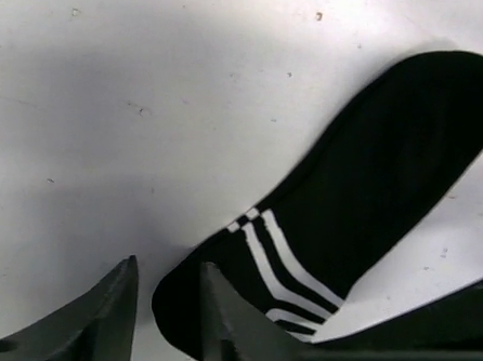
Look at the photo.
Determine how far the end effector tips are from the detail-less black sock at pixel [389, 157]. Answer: approx 11.6cm
